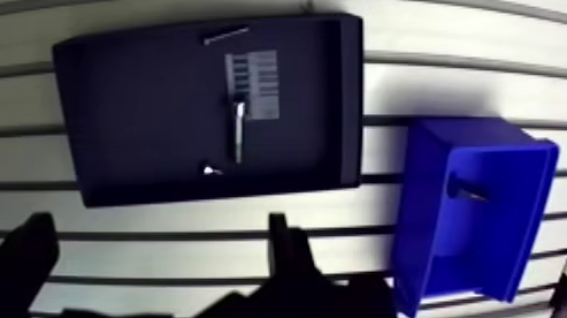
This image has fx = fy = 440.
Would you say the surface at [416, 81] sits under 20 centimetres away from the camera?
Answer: no
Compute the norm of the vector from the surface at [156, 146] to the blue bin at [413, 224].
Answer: It comes to 20.8 centimetres.
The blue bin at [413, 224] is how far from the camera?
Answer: I'd estimate 33.8 centimetres.
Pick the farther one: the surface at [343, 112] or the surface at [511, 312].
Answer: That's the surface at [511, 312].
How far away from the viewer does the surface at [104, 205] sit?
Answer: Close to 30.8 centimetres.
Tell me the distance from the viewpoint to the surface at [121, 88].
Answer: 30.1 centimetres from the camera.
